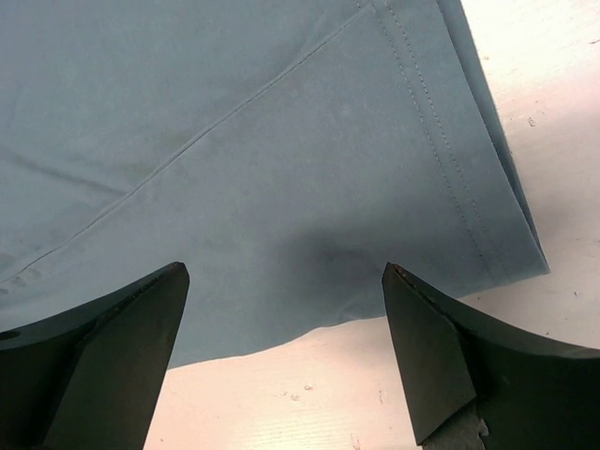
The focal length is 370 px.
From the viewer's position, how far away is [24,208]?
0.289 meters

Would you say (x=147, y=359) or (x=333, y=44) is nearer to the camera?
(x=147, y=359)

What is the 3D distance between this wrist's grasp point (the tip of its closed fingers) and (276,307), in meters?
0.099

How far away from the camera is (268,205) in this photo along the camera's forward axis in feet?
0.722

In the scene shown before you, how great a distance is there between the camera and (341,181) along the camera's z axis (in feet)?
0.657

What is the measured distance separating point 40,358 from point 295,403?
228mm

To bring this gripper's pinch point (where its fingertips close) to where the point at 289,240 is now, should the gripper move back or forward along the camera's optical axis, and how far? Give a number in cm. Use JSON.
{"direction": "forward", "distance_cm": 7.3}

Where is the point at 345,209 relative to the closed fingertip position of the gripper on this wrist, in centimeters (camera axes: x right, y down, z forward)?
(3.1, -2.8, 5.6)

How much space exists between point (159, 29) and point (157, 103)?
0.041 metres

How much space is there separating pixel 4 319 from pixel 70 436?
1.156ft

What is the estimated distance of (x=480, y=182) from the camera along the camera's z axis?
178 millimetres

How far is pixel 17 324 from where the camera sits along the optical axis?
1.113 ft

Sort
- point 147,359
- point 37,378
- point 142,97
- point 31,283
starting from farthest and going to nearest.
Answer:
1. point 31,283
2. point 142,97
3. point 147,359
4. point 37,378

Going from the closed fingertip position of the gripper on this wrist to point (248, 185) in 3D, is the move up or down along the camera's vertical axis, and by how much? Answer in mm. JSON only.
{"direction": "up", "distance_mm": 44}

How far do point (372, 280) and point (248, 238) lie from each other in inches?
3.16

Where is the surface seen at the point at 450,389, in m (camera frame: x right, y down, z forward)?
(0.035, 0.037, 0.085)

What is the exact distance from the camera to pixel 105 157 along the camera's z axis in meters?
0.247

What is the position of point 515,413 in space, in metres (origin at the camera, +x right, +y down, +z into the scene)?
(0.037, 0.031, 0.062)

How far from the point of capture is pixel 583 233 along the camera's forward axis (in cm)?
17.1

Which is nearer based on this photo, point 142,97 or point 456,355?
point 456,355

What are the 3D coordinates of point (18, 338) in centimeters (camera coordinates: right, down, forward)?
(-5.5, 2.1, 7.1)

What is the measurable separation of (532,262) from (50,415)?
20.0 cm

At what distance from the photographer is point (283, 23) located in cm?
18.4

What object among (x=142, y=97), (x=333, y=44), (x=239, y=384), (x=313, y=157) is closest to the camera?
(x=333, y=44)

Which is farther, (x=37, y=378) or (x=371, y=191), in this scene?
(x=371, y=191)

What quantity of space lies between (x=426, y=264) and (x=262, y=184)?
0.338ft

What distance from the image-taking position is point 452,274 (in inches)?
7.76
